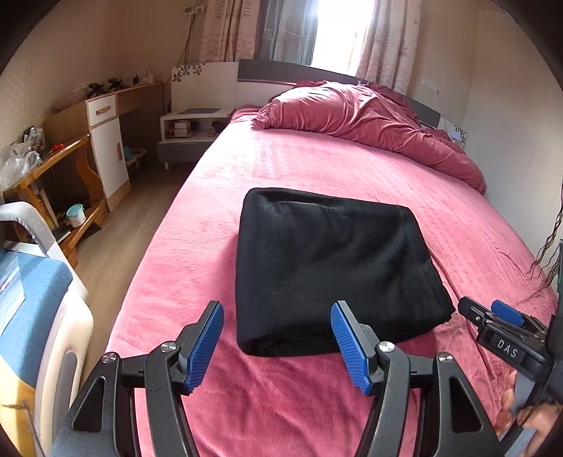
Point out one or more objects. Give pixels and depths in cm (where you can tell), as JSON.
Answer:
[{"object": "wall", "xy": [521, 123]}, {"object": "white cabinet", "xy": [109, 140], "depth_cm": 88.2}, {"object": "wooden desk", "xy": [46, 165]}, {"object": "low bedside shelf", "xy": [190, 129], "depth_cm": 138.2}, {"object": "crumpled pink duvet", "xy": [369, 119], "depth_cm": 90.8}, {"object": "pink bed", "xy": [299, 165], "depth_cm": 60.2}]

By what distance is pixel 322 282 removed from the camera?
21.5 cm

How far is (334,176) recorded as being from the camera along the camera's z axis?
577 mm

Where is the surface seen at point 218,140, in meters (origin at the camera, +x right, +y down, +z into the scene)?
(-0.228, -0.405, 0.745)

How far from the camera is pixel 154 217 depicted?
3.550 ft

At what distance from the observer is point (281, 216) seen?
0.279 meters

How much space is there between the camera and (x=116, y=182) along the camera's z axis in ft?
3.533

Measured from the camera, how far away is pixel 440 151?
0.927 m

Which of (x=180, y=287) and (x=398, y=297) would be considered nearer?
(x=398, y=297)

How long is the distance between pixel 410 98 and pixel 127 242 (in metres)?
2.430

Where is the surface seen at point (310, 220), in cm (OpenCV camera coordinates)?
(4.2, -3.2, 27.8)

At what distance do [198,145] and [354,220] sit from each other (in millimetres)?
1413

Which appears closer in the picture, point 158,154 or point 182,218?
point 182,218

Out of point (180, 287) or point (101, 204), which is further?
point (101, 204)

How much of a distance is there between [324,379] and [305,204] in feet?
0.747

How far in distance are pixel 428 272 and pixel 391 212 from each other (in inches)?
4.47

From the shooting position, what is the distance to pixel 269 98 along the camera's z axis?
140.0cm

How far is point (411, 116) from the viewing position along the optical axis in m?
1.364
